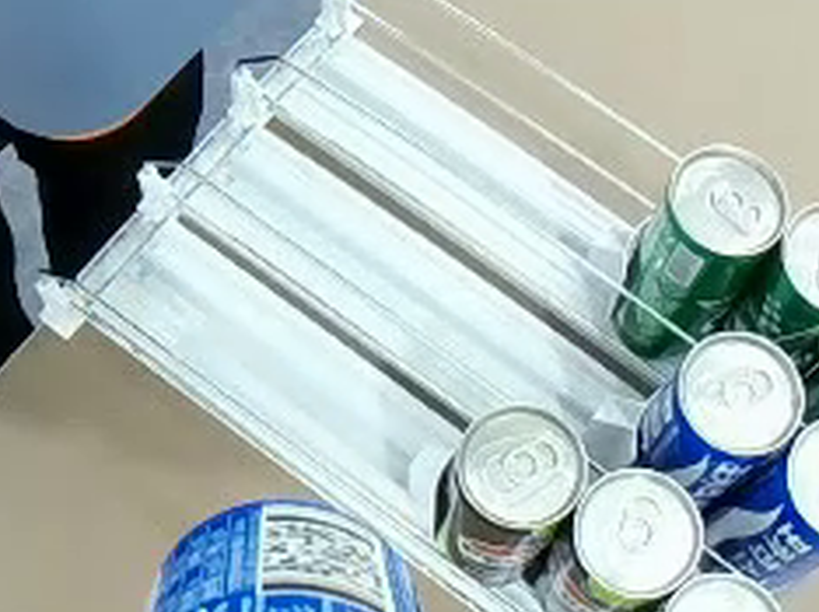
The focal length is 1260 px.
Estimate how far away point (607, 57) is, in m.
0.673
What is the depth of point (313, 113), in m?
0.662
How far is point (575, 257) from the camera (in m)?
0.638
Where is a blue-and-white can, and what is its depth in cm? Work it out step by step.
Pixel: (722, 414)
Edges: (676, 371), (765, 460)
Size in the image = sqrt((765 - 676)^2 + (460 - 371)^2) = 126 px
True size: about 5.0 cm
Distance from the camera = focal length * true size / size in the image = 1260 * 5.0 / 126 = 50.0 cm
